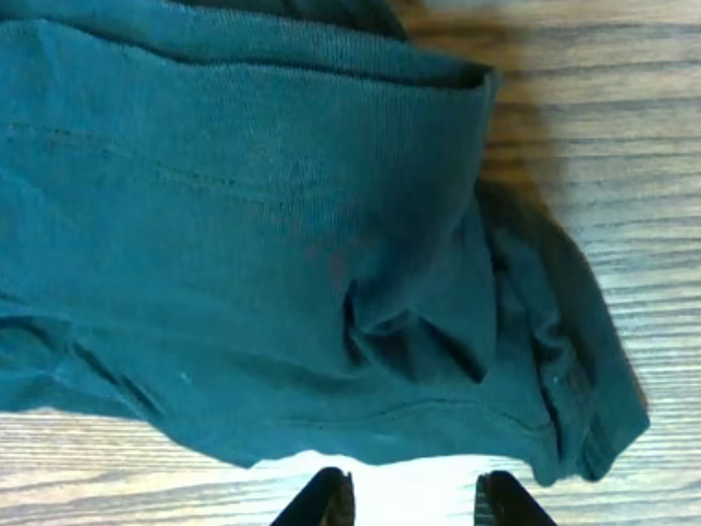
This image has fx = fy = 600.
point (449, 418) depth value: 18.3 cm
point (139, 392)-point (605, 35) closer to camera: Point (605, 35)
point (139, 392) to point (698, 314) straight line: 18.0 cm
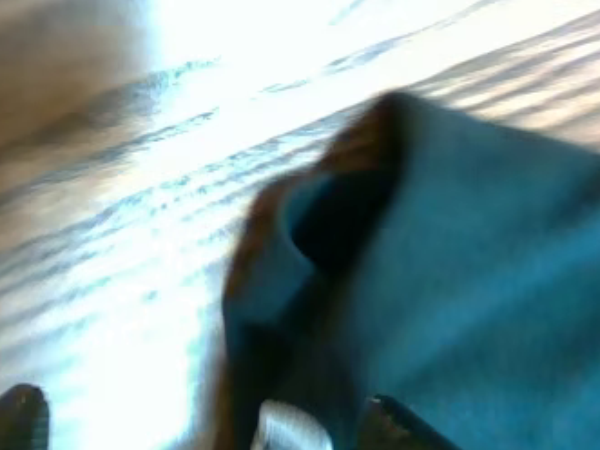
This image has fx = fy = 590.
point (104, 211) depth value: 11.3 cm
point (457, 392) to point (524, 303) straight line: 2.5 cm
